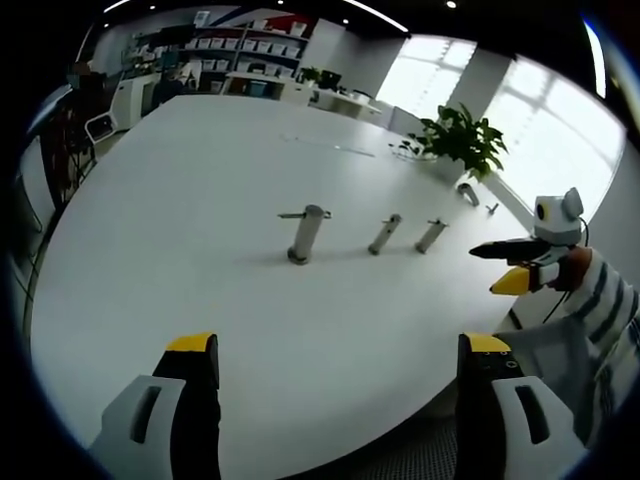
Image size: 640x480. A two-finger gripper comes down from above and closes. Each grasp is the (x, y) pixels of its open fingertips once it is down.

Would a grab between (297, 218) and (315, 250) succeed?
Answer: Yes

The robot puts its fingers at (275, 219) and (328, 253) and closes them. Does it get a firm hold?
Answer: Yes

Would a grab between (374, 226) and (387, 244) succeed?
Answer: Yes

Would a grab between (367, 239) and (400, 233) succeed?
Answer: Yes

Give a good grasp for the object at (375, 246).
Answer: [[377, 225], [390, 244]]

